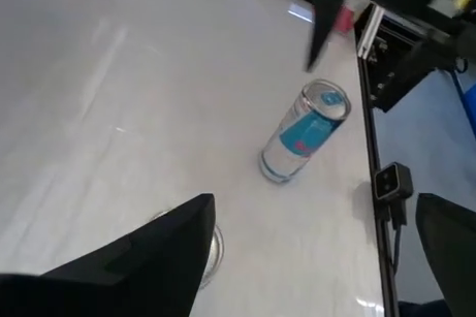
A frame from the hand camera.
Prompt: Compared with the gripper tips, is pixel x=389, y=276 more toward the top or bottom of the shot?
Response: Bottom.

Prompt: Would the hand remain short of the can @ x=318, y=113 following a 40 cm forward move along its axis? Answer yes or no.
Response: No.

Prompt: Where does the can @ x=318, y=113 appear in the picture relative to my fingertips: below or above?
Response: Above.

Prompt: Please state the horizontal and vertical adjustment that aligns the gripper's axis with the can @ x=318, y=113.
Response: Right 2.4 cm, then down 2.1 cm.

